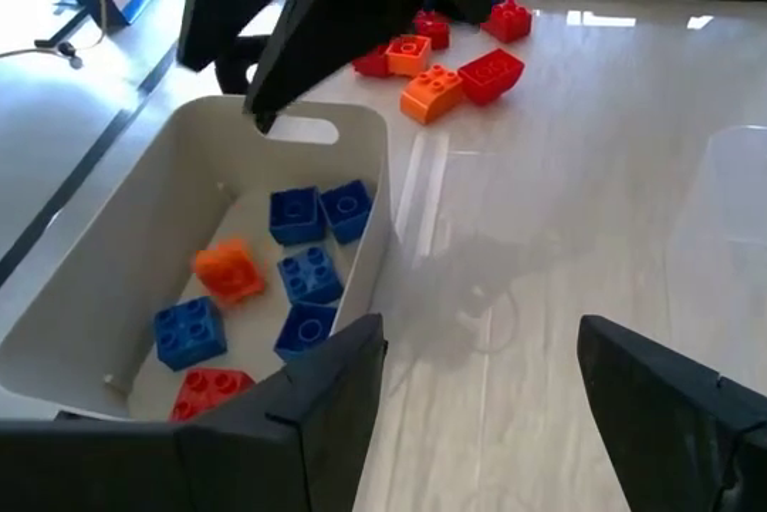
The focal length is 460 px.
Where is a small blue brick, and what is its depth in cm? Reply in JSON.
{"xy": [191, 342], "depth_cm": 25.9}
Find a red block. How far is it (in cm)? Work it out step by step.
Pixel: (490, 76)
Endpoints: (465, 90), (520, 61)
Size in the image = √((520 - 465)² + (90 - 61)²) = 62 px
Physical size ≈ 5.5 cm
Depth = focal length · physical size / size in the image = 460 · 5.5 / 62 = 40.8 cm
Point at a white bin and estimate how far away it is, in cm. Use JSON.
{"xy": [77, 361], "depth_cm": 23.1}
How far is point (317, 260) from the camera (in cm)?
28.3
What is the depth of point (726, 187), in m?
0.276
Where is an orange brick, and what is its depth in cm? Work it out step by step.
Pixel: (433, 93)
Endpoints: (404, 112), (458, 76)
Size in the image = √((458 - 404)² + (112 - 76)²) = 65 px
Physical size ≈ 5.2 cm
Depth = focal length · physical size / size in the image = 460 · 5.2 / 65 = 36.8 cm
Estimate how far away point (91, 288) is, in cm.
23.6
